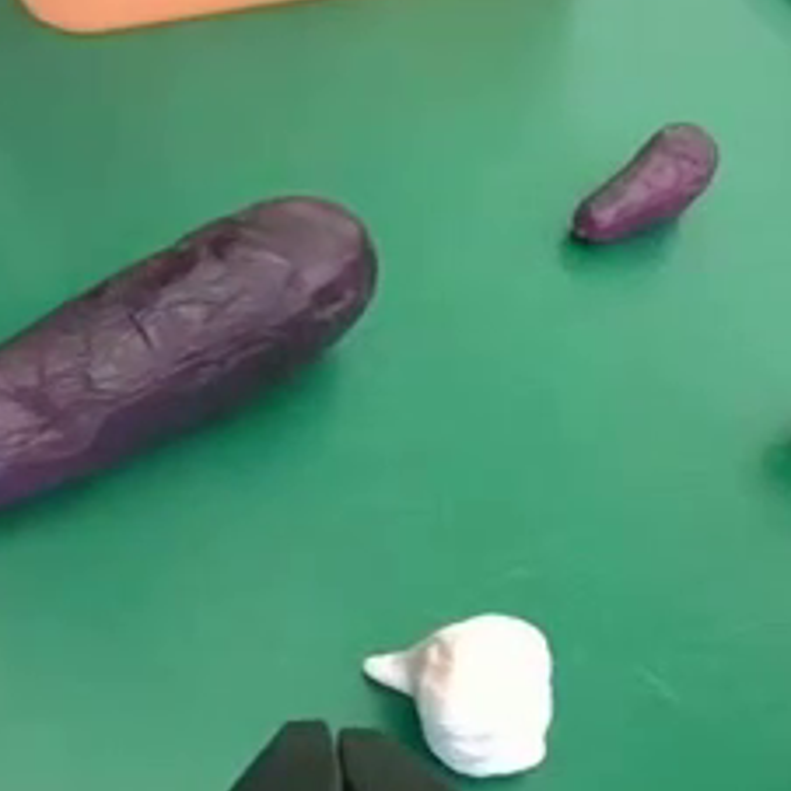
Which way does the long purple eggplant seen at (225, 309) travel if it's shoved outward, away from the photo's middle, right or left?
left
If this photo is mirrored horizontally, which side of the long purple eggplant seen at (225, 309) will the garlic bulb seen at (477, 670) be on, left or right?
left
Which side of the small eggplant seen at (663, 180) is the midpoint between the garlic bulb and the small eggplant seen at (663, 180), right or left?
left
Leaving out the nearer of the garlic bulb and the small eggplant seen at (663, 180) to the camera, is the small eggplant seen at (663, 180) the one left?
yes
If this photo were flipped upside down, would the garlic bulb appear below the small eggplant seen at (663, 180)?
no
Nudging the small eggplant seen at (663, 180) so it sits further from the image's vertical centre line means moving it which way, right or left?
right
